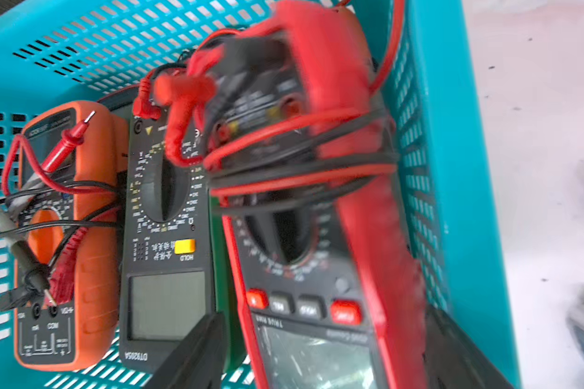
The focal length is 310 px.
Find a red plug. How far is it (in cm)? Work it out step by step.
Pixel: (71, 137)
Endpoints: (42, 168), (92, 117)
Span in the image = √((92 - 42)² + (168 - 117)²) = 71 px
True span ≈ 5.0 cm
Distance = focal length × true span / span in the image = 310 × 5.0 / 71 = 21.8 cm
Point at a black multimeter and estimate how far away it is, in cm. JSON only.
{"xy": [177, 286], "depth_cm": 18.5}
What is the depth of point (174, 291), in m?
0.185
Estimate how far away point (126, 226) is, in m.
0.210
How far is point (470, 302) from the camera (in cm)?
9.7
